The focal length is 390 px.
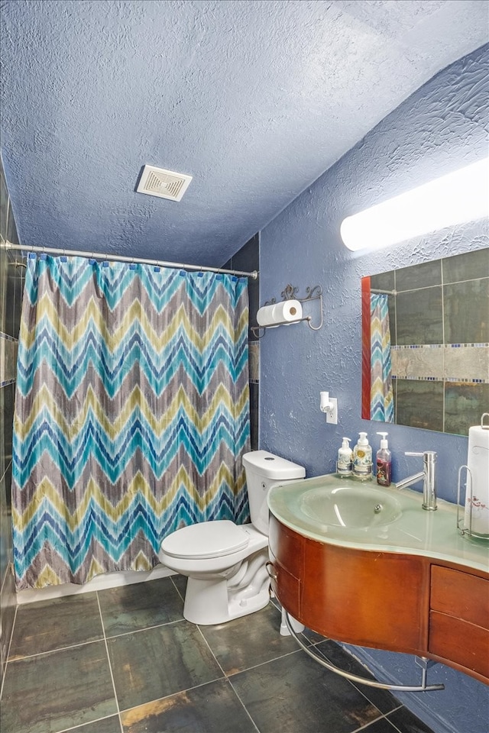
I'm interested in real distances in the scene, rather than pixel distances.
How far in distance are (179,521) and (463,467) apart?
176 centimetres

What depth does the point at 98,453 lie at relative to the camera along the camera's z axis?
2.24 meters

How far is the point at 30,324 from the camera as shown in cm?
213

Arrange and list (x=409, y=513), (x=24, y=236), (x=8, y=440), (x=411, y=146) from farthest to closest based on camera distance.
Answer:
1. (x=24, y=236)
2. (x=8, y=440)
3. (x=411, y=146)
4. (x=409, y=513)

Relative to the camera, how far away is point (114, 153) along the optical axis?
64.4 inches

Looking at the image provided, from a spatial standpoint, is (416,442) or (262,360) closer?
(416,442)

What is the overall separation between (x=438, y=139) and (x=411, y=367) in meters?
0.79

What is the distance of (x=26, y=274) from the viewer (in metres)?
2.10

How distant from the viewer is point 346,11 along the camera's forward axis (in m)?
1.07

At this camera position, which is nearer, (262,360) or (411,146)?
(411,146)

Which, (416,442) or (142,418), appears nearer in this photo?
(416,442)

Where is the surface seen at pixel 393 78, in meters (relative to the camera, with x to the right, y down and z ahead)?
(0.50, -0.97, 1.32)

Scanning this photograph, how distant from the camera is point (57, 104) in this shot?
53.8 inches

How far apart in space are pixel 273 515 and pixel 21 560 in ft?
5.16

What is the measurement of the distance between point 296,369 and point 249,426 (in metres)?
0.65

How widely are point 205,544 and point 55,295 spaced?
1525 mm

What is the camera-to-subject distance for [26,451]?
2.08 m

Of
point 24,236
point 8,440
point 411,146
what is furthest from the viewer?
point 24,236

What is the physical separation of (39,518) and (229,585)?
1.06 m

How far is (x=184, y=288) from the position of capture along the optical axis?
244 centimetres

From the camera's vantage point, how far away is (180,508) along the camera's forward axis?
2406 mm

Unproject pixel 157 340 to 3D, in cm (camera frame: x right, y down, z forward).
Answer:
(-52, -16, 236)

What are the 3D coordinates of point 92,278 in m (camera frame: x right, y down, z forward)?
(-0.86, -0.50, 2.24)
